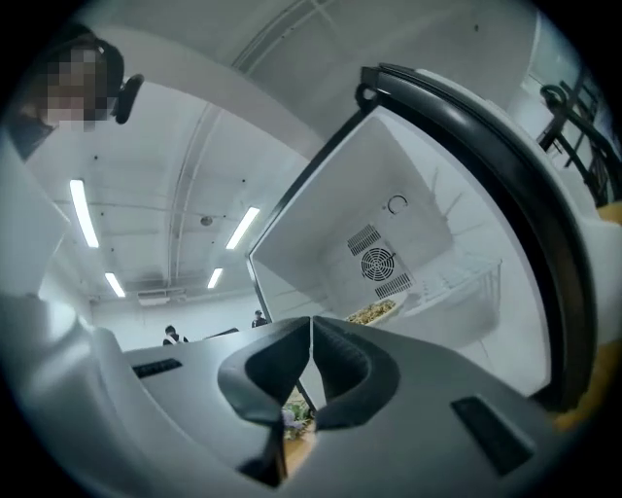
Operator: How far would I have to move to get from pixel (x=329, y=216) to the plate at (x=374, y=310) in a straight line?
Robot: Around 20.7 centimetres, point to point.
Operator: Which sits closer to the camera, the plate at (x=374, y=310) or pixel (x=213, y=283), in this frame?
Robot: The nearer one is the plate at (x=374, y=310).
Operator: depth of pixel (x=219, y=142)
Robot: That's 181.0 centimetres.
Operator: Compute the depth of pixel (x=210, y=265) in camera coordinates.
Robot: Close to 400.0 centimetres.
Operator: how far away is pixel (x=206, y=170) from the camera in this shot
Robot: 205.8 centimetres or so.
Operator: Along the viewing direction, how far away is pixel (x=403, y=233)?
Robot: Roughly 30.1 centimetres.
